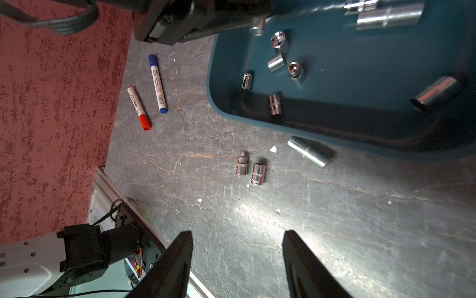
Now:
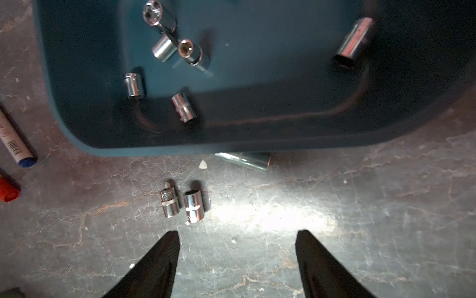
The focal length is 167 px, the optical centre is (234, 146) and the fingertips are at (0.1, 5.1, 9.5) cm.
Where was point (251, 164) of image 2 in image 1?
[311, 159]
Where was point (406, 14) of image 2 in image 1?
out of view
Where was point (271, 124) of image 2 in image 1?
[339, 135]
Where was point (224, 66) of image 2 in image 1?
[315, 84]
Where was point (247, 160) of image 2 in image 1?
[310, 155]
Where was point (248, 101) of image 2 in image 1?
[325, 114]
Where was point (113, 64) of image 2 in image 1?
[238, 65]
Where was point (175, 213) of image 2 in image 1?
[243, 174]
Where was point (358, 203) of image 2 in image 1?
[397, 224]
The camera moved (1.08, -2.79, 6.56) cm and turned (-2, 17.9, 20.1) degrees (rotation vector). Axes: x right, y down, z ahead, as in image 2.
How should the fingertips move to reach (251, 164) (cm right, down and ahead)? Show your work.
Match in image 1: (311, 159)
Lens distortion: small
With the camera's turn undone = (311, 159) rotated by (2, -17.9, -20.1) degrees = (254, 136)
Shift in y = 136 − 164 = -28 px
Pixels from centre = 136 − 146 = -10 px
Depth = (focal length × move down − pixels from centre × move ahead) / shift = (167 × (-2.79) − (-10) × 6.56) / (-28) = (-465.93 − (-65.6)) / (-28) = -400.33 / (-28) = 14.3 cm
Right of the camera ≈ 1.4 cm
Down from the camera ≈ 1.4 cm
From the fingertips = (right, down, depth) − fingertips = (1.4, 1.4, 14.3) − (0.1, 5.1, 9.5) = (1.3, -3.7, 4.8) cm
Between the fingers? no
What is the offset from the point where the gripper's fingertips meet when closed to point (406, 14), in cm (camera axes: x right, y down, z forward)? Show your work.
Match in image 1: out of view, so can't triangulate
Depth by eye ≈ 9.7 cm
Right of the camera ≈ 10.1 cm
Down from the camera ≈ -7.2 cm
From the fingertips = (right, down, depth) − fingertips = (10.1, -7.2, 9.7) − (0.1, 5.1, 9.5) = (10.0, -12.3, 0.2) cm
Between the fingers? no
